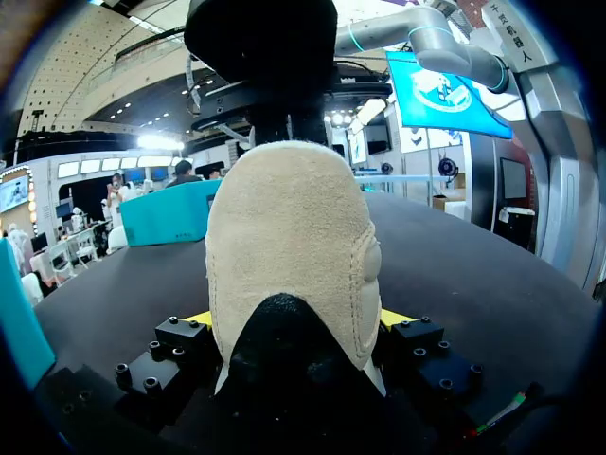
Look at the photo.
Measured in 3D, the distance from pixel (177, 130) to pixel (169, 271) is 7.12m.
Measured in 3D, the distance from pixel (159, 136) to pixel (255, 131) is 7.18m.
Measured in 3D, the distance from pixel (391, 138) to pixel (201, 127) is 5.91m.
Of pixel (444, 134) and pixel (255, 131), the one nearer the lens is pixel (255, 131).
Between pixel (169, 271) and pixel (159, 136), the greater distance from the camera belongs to pixel (159, 136).
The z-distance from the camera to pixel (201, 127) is 0.11m.
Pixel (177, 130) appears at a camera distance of 5.12m.
